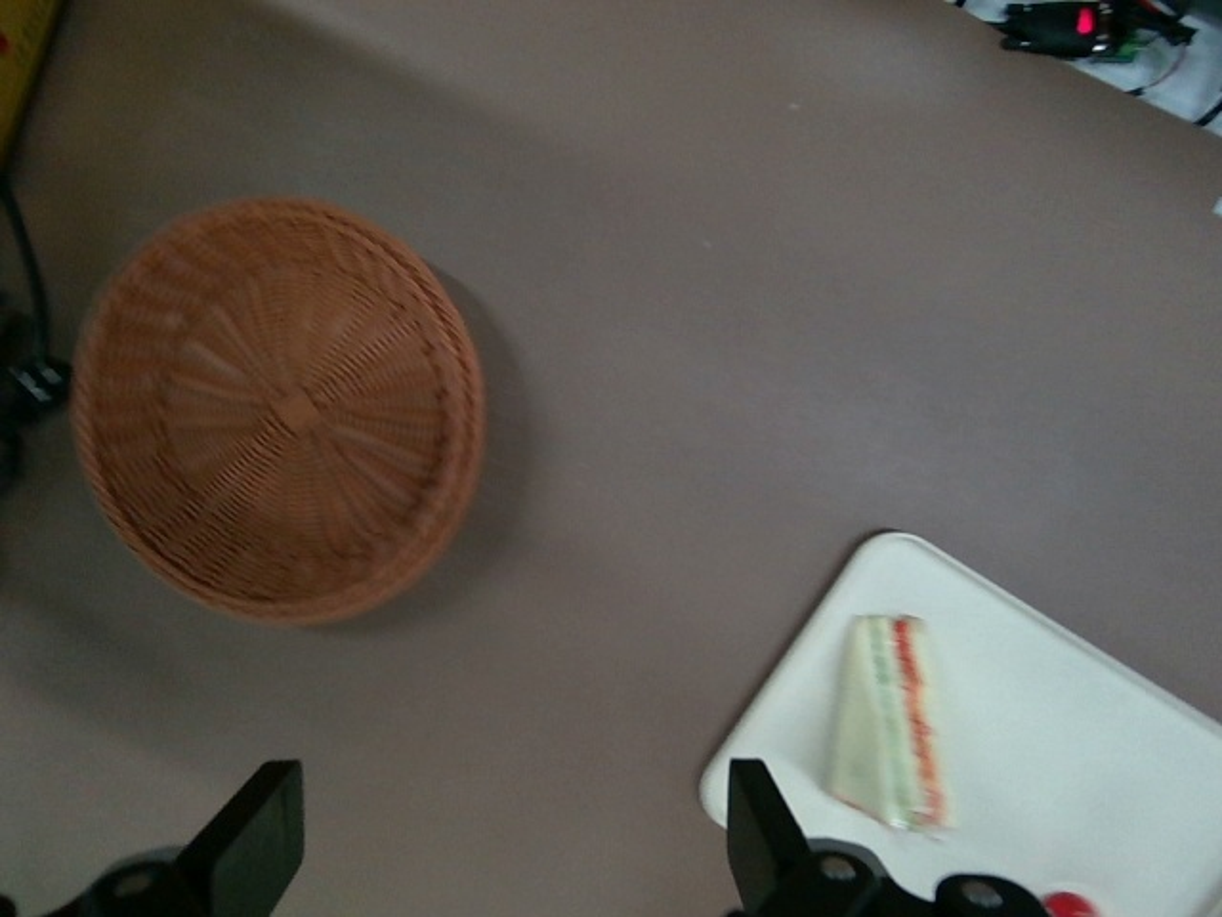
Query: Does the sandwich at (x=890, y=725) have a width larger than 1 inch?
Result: yes
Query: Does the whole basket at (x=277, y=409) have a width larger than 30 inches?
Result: no
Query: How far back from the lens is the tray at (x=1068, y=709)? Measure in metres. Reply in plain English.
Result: The range from the camera to the tray at (x=1068, y=709) is 0.539 metres.
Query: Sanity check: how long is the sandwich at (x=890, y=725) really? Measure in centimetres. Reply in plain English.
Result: Along its longest axis, the sandwich at (x=890, y=725) measures 15.1 centimetres.
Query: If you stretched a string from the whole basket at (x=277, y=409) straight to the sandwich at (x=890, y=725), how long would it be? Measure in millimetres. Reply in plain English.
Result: Measured in 3D, the distance from the whole basket at (x=277, y=409) to the sandwich at (x=890, y=725) is 503 millimetres.
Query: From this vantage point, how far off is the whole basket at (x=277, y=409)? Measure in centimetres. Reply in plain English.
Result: The whole basket at (x=277, y=409) is at a depth of 53.4 centimetres.
